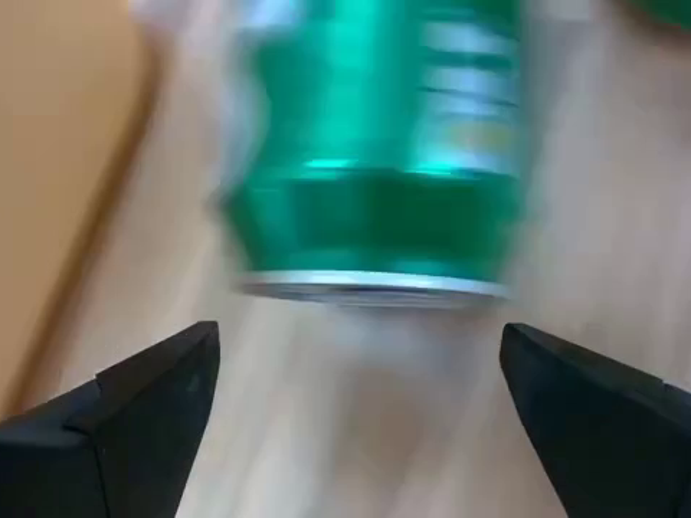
Query: What's the image-vertical offset of the green can at <375, 192> from the gripper's line in the wrist camera? Round it.
Result: up by 4 cm
